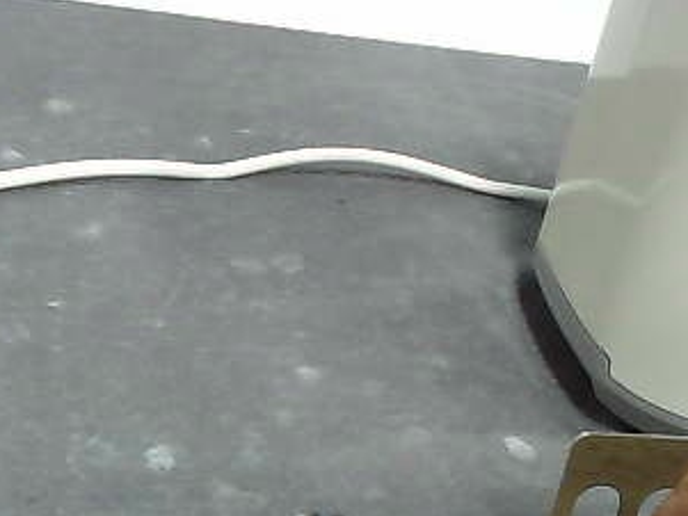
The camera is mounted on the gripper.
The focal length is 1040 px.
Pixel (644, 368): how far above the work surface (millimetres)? 34
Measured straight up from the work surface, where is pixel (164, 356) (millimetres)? 0
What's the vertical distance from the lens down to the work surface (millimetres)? 211
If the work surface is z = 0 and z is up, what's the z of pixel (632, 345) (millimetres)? 39
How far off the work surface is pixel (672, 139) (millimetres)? 105
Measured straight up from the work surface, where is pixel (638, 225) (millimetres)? 74
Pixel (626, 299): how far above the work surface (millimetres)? 50
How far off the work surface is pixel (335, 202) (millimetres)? 0
